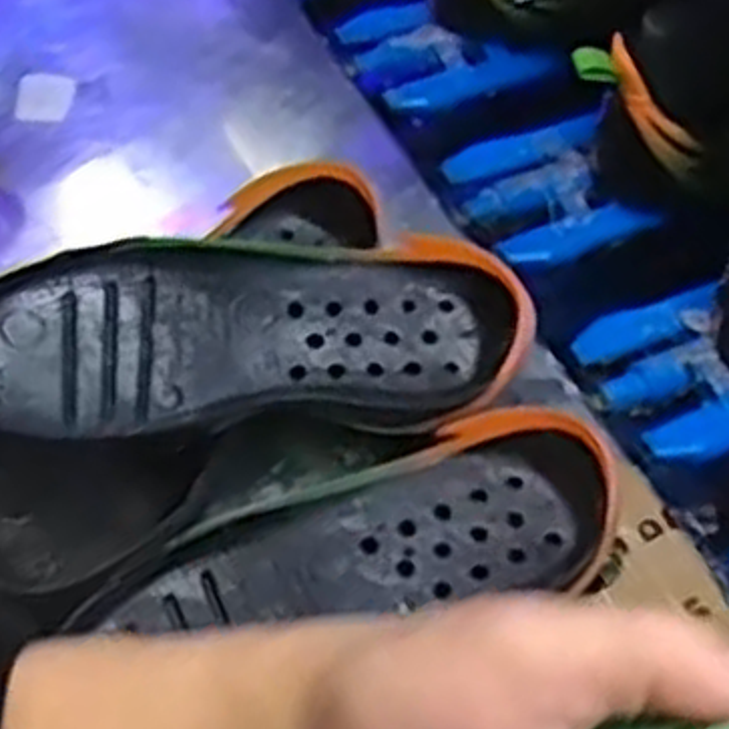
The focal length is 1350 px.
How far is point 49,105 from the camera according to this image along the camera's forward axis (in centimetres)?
76.6

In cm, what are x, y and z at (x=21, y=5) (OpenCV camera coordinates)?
(-21.6, -22.6, 83.1)

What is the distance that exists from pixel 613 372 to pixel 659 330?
42 mm

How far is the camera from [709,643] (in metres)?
0.299

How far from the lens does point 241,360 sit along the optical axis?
1.972 ft

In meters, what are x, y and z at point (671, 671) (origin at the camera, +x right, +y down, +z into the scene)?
(0.066, 0.066, 0.297)

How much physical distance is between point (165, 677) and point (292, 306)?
0.940 feet

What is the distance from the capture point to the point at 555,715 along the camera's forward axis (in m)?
0.300

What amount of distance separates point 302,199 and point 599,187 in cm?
20.7

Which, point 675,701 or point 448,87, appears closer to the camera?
point 675,701

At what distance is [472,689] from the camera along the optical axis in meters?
0.303

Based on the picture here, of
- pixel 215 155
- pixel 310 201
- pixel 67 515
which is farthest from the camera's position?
pixel 215 155

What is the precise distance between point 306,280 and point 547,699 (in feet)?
1.109

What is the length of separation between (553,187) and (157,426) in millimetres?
307

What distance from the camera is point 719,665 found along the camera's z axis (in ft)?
0.974

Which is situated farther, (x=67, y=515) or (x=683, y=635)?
(x=67, y=515)

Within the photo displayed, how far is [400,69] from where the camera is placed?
2.786ft

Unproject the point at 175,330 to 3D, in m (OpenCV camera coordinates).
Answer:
(-0.085, -0.016, 0.608)

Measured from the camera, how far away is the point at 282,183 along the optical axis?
65.6 cm

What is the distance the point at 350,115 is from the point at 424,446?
0.263 meters

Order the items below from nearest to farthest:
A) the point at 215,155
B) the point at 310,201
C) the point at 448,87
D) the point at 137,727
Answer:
the point at 137,727 → the point at 310,201 → the point at 215,155 → the point at 448,87

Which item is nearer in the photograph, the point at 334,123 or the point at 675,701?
the point at 675,701

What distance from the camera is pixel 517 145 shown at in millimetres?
807
